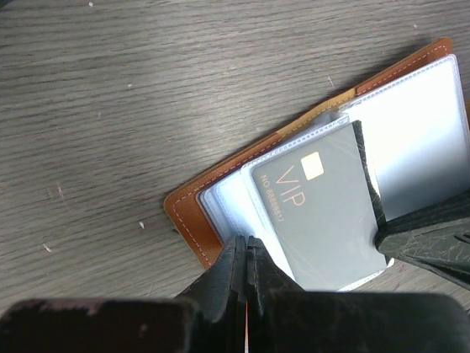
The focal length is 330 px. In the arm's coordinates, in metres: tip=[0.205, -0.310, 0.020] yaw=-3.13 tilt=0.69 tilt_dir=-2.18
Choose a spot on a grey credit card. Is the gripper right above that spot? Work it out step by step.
Grey credit card: pixel (321, 201)
Where the gripper would land: (236, 237)
Gap right in the picture ≈ 0.035 m
Gap up in the picture ≈ 0.018 m
Picture right, in the arm's axes = (cos(yaw), sin(yaw)) = (cos(-3.13), sin(-3.13)) = (-1.000, -0.012)
Picture up, in the arm's axes = (-sin(yaw), cos(yaw)) = (0.012, -1.000)
Move = gap right · picture right + gap up · picture up = 0.035 · (-1.000, -0.012) + 0.018 · (0.012, -1.000) = (-0.035, -0.018) m
Target = tip + move = (0.205, -0.310) + (-0.035, -0.018) = (0.170, -0.328) m
Distance to move = √((-0.035)² + (-0.018)²) = 0.039 m
Lined up (within 0.02 m)? 0.039 ≥ 0.02, so no
